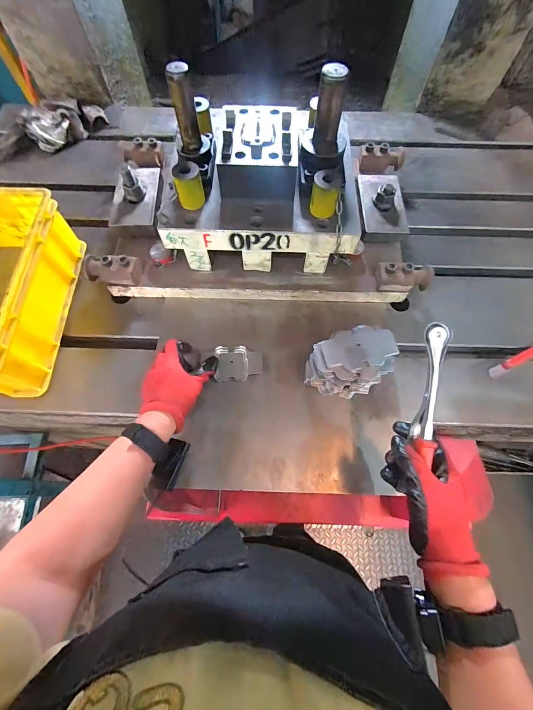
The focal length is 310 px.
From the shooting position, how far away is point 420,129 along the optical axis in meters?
0.937

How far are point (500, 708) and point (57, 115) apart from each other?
132.0cm

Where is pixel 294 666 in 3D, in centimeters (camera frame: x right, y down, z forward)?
(1.8, 19.5, 19.3)

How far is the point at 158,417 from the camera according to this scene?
0.406 meters

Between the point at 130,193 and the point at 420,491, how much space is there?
0.690 m

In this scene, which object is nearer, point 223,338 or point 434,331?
point 434,331

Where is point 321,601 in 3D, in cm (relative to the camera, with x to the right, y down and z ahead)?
(4.7, 21.4, 26.8)

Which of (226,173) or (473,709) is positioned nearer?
(473,709)

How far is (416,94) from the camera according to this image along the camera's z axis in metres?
0.996

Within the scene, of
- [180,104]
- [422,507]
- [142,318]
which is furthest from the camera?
[142,318]

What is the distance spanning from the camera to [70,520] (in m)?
0.314

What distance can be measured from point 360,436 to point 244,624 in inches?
13.13

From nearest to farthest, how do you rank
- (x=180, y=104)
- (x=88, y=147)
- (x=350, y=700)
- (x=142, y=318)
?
(x=350, y=700) → (x=180, y=104) → (x=142, y=318) → (x=88, y=147)

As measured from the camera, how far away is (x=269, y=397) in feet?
1.691

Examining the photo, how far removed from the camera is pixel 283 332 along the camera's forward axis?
0.569 metres

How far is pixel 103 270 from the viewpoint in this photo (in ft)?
1.839

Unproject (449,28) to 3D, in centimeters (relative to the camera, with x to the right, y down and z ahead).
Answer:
(49.4, -88.2, 83.1)

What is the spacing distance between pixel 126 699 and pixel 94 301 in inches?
22.53

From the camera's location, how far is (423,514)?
12.25 inches

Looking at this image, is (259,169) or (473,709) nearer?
(473,709)

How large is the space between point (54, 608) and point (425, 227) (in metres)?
0.966

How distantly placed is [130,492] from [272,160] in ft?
1.708

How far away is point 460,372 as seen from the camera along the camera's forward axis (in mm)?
577
